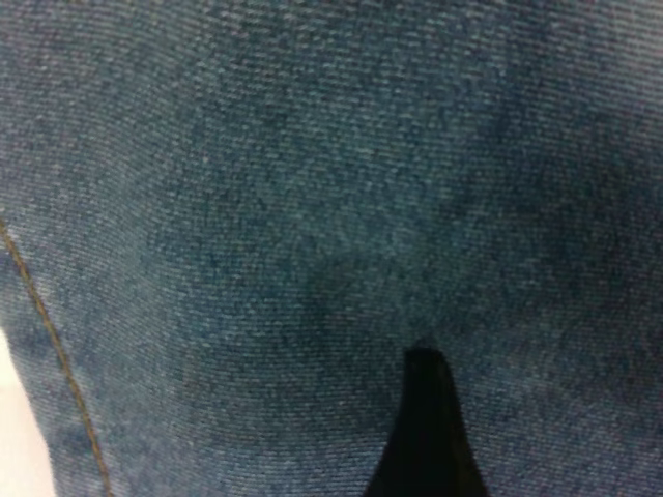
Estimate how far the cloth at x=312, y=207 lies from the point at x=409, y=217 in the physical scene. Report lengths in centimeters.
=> 1.8
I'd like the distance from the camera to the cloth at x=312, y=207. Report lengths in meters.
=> 0.116
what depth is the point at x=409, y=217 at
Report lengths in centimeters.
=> 11.5
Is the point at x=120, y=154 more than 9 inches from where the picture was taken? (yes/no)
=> no
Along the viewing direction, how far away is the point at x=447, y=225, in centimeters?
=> 11.5
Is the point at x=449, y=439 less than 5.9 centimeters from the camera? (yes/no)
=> no
